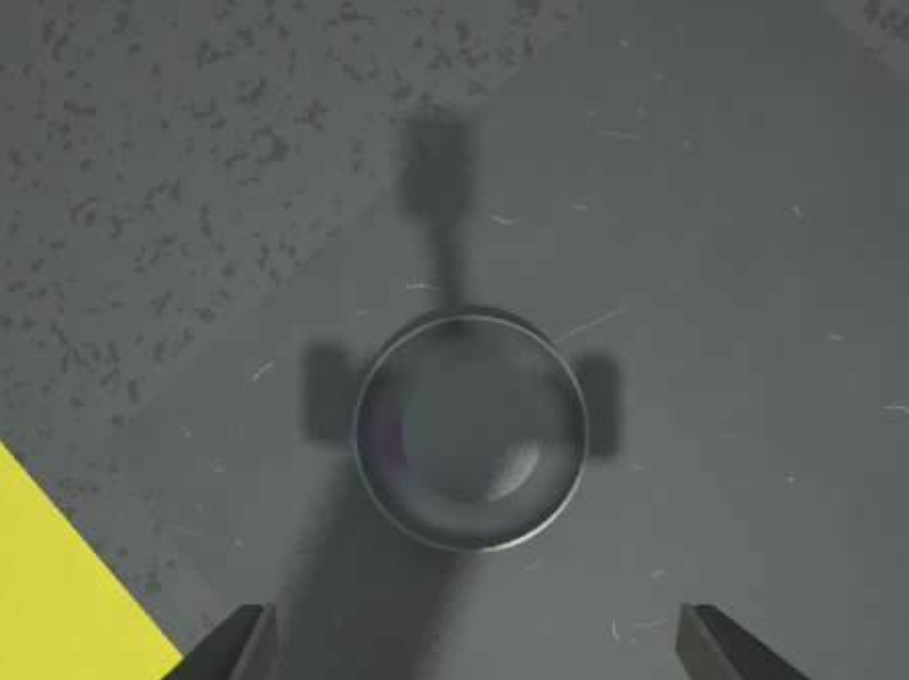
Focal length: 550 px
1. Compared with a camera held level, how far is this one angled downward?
approximately 79°
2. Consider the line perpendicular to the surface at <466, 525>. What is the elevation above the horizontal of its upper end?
approximately 45°
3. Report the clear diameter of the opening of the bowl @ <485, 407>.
approximately 104 millimeters
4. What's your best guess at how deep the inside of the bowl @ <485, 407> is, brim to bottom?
approximately 21 millimeters
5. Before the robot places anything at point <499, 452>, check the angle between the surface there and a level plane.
approximately 0°
